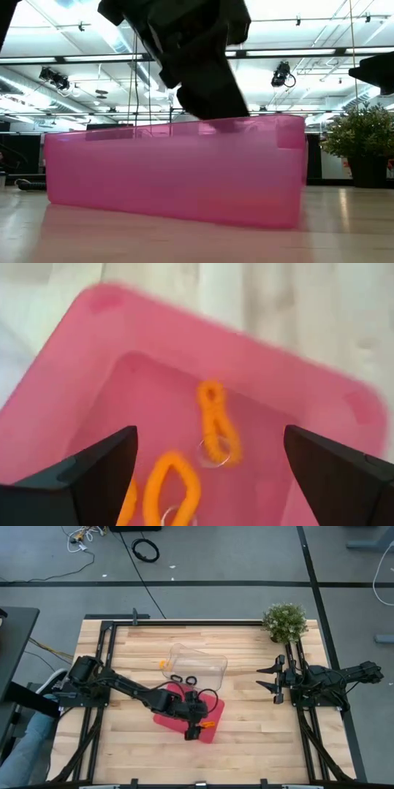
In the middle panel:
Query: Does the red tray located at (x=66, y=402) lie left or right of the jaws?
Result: left
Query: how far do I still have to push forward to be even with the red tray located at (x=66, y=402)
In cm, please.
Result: 7.6
